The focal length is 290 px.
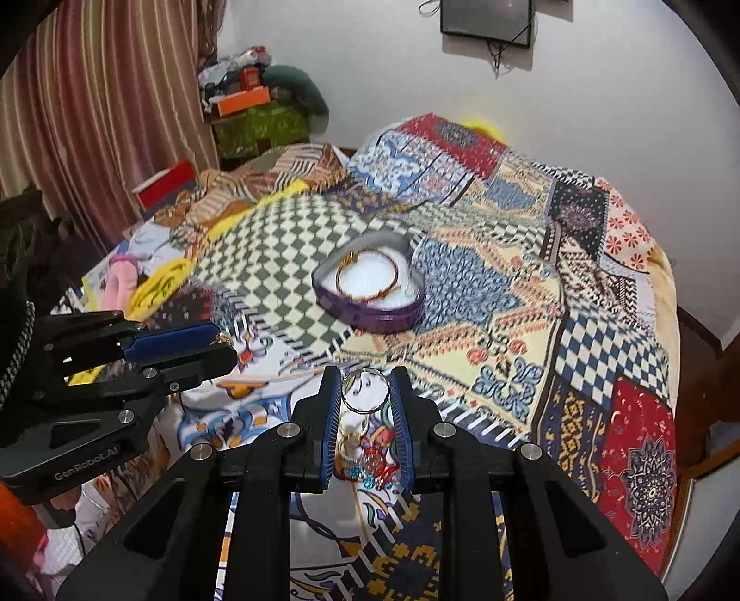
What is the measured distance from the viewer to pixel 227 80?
3.534 feet

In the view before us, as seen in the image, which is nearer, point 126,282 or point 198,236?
point 126,282

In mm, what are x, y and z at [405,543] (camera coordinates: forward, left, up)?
(108, -23, -122)

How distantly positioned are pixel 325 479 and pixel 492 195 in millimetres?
578

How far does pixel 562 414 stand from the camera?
0.561 feet

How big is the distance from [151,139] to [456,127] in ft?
5.486

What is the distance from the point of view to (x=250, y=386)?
7.90 inches

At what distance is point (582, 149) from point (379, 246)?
1.294 m

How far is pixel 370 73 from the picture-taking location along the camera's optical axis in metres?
1.124

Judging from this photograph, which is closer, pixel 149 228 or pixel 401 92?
pixel 149 228

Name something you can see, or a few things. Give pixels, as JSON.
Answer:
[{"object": "thin silver bangle", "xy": [366, 389]}]

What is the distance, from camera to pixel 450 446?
0.227 ft

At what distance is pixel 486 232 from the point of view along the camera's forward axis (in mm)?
328

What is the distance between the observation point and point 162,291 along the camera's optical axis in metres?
0.537

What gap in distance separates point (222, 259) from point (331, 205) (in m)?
0.157

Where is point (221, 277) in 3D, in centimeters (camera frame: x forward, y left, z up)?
(29.7, 15.8, 3.2)

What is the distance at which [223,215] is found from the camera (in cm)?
72.6
